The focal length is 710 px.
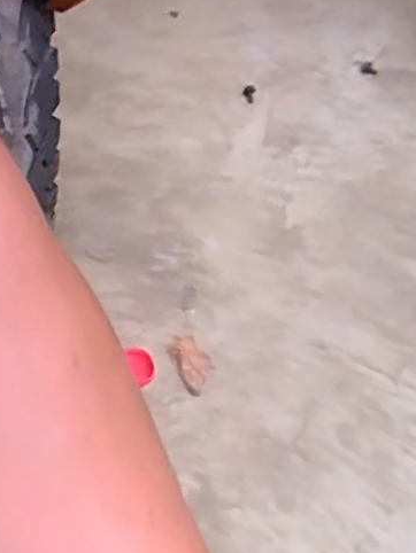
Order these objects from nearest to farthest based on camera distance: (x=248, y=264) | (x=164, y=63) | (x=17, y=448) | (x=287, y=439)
(x=17, y=448) → (x=287, y=439) → (x=248, y=264) → (x=164, y=63)

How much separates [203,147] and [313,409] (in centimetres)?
30.3

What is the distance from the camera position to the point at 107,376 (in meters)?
0.179

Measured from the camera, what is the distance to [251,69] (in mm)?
829

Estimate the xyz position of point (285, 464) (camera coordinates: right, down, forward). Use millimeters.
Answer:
(61, 149, 576)

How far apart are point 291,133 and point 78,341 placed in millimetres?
631

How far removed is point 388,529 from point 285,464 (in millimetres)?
89

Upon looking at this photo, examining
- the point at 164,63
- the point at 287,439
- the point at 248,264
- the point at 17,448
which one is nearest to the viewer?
the point at 17,448

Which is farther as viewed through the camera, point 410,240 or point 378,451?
point 410,240

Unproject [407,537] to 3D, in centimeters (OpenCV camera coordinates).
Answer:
(14.9, 19.7, 55.7)

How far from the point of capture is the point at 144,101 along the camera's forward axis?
0.808 meters

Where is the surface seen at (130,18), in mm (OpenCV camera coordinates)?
(-95, -316, 864)

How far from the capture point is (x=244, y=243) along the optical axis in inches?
27.13

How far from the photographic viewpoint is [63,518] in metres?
0.166

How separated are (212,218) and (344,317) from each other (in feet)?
0.512

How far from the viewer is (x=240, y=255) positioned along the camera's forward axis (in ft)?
2.241

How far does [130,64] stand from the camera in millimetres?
835

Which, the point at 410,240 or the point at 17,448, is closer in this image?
the point at 17,448

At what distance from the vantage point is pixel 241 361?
2.025ft

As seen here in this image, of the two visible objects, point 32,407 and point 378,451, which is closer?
point 32,407

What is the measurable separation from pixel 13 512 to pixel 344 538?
0.440 m

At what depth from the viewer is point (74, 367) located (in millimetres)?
171

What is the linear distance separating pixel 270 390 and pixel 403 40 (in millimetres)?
498
